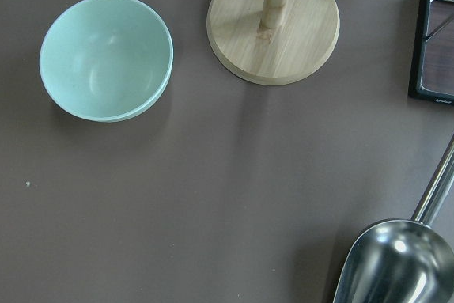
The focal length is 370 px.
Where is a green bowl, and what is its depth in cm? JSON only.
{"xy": [107, 57], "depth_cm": 41.2}
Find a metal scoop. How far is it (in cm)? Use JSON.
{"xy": [394, 280], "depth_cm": 34.1}
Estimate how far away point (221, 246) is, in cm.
37.8
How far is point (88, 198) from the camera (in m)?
0.393
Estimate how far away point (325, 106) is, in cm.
40.2
